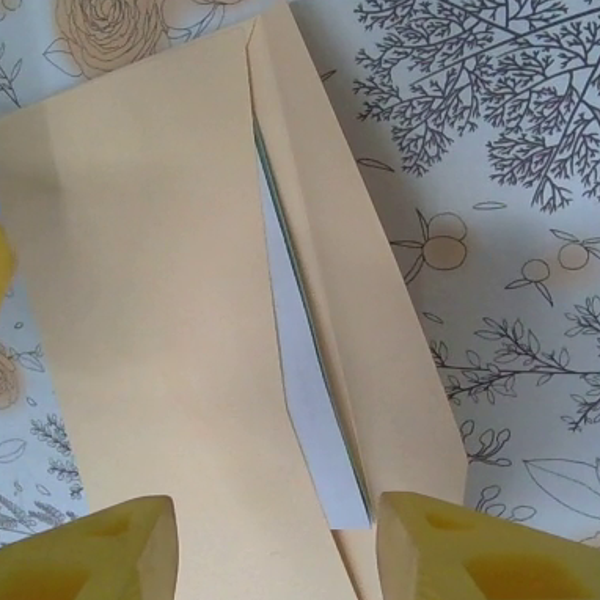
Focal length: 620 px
Quick check: is the envelope left or right of the hand in the frame? left
Should the gripper go up or down in the frame to approach the envelope? up
